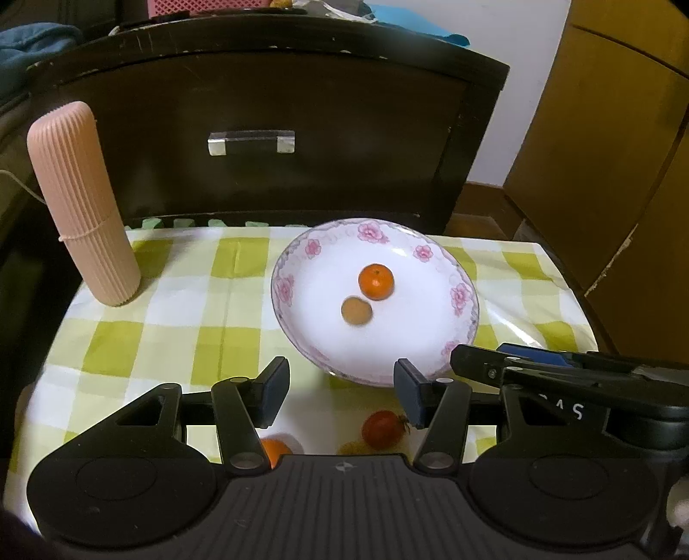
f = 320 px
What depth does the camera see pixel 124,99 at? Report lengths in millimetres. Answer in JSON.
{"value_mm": 225}
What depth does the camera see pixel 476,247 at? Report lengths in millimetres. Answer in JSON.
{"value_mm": 366}
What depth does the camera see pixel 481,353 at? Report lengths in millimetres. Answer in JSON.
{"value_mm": 162}
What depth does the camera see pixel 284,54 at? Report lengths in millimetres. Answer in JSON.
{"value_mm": 238}
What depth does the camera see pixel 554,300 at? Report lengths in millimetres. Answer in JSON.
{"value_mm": 322}
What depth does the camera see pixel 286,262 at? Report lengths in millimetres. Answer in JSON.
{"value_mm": 281}
